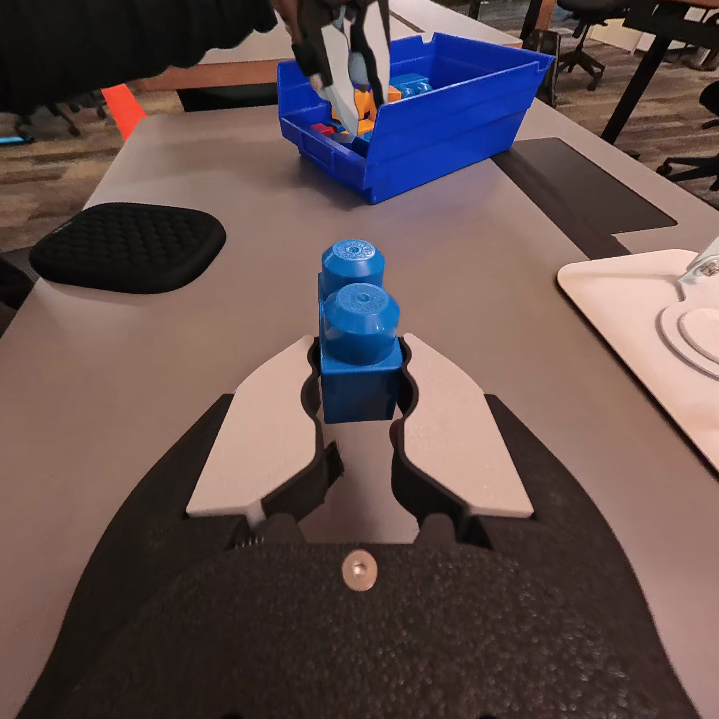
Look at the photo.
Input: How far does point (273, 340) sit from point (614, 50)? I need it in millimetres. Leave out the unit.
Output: 5874
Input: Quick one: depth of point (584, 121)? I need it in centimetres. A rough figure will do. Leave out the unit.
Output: 237
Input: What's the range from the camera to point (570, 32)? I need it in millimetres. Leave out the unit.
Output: 3289
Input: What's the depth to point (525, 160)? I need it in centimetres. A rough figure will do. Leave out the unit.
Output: 44
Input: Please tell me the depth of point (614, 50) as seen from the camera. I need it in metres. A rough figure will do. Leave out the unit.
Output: 3.61
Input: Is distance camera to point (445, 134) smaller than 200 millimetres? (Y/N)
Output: N.
